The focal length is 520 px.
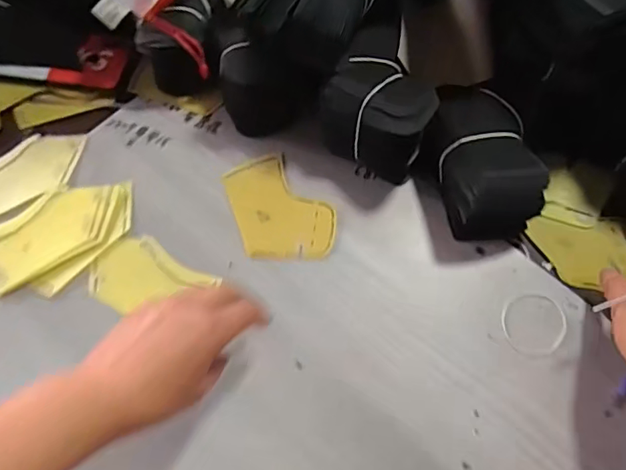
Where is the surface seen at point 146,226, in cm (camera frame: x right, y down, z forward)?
(-16.7, -0.8, 53.3)

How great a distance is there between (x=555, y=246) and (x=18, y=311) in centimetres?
52.5

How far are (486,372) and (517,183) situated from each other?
174 millimetres

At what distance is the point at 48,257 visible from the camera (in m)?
0.52

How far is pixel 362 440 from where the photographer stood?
45.9cm

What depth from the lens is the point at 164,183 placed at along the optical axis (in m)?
0.55

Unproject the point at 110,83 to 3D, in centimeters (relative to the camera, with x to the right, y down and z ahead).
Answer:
(-22.8, -17.1, 59.9)

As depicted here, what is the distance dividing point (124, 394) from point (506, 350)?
331 millimetres

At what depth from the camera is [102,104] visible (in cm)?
60.0

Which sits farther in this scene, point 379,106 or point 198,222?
point 198,222

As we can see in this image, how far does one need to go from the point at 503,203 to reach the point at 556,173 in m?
0.12

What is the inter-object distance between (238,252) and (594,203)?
0.37 m

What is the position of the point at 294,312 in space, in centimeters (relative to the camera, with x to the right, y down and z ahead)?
(-1.7, 7.4, 49.6)

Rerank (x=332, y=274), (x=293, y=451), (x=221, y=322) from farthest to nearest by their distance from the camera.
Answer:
(x=332, y=274) > (x=293, y=451) > (x=221, y=322)

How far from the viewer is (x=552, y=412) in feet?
1.49

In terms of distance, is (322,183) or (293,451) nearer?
(293,451)

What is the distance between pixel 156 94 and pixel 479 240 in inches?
15.31

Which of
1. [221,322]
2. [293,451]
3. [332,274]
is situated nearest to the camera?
[221,322]

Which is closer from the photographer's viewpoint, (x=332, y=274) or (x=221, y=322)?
(x=221, y=322)

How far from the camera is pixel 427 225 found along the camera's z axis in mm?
529

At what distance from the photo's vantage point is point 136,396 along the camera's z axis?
327mm

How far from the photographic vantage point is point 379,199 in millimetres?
541

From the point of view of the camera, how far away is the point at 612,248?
0.53m
